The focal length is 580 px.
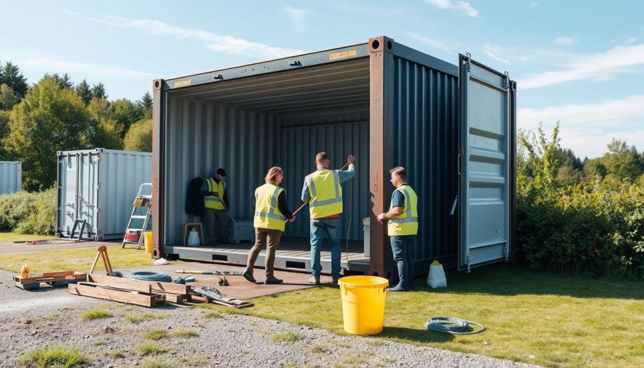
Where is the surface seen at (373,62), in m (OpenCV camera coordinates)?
(0.68, -1.62, 7.77)

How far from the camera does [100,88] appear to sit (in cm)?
6875

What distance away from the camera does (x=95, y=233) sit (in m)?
15.7

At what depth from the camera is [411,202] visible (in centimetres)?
741

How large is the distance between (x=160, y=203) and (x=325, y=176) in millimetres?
4224

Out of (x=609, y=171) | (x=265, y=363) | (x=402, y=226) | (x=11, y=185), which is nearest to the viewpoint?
(x=265, y=363)

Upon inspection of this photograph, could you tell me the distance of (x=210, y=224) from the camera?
11836 millimetres

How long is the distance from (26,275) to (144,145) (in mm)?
50459

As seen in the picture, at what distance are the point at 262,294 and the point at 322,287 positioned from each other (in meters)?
0.98

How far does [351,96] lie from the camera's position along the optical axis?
11914 millimetres

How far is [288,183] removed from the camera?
46.5 feet

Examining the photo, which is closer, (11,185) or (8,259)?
(8,259)

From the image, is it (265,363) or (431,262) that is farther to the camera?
(431,262)

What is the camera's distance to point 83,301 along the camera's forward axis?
679cm

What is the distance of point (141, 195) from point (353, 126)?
616 centimetres

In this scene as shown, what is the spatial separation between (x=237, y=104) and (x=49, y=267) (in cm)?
502

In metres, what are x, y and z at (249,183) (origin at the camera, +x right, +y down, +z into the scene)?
(-1.65, -0.01, 13.22)

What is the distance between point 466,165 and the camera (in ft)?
26.1

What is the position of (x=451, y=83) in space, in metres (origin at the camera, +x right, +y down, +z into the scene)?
(2.10, -1.63, 9.42)

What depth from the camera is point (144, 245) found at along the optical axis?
14164 millimetres

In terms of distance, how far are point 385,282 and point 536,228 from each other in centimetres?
546

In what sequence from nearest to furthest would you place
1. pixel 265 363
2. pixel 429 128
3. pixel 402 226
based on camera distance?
pixel 265 363, pixel 402 226, pixel 429 128

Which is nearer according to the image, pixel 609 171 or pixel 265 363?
pixel 265 363
